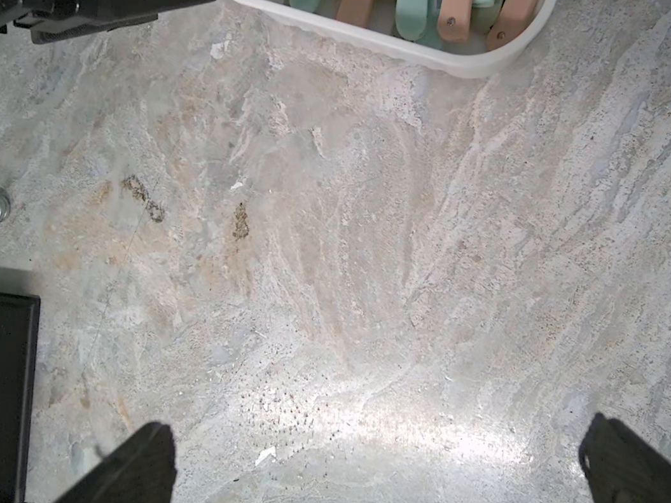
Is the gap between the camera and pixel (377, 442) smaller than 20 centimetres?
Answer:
Nope
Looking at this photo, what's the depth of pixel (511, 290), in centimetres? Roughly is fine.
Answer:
30 centimetres
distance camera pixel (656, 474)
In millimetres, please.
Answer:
76 millimetres
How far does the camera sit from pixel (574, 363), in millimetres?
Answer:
288 millimetres
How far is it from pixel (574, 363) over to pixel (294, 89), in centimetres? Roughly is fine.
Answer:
27 centimetres
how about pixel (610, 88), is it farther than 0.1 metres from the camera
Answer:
Yep
